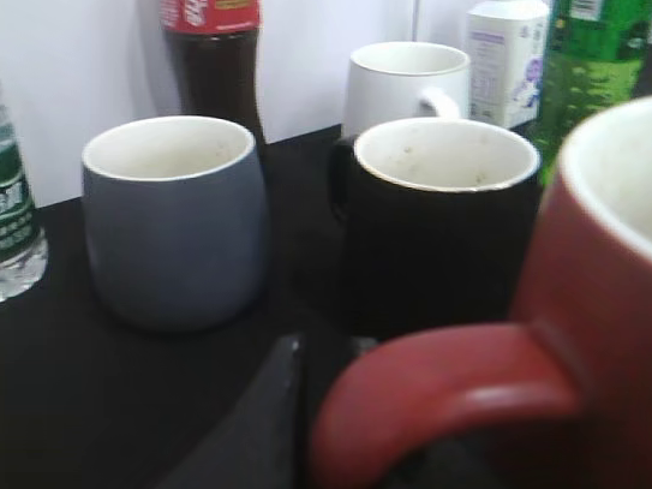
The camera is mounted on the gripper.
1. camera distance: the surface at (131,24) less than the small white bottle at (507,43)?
Yes.
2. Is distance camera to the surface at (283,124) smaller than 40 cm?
No.
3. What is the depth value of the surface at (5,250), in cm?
Around 29.0 cm.
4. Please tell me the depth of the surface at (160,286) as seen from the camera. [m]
It's roughly 0.257 m from the lens.
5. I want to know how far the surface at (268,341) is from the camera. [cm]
I'd say 27.1 cm.
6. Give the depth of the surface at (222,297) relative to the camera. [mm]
That's 269 mm.
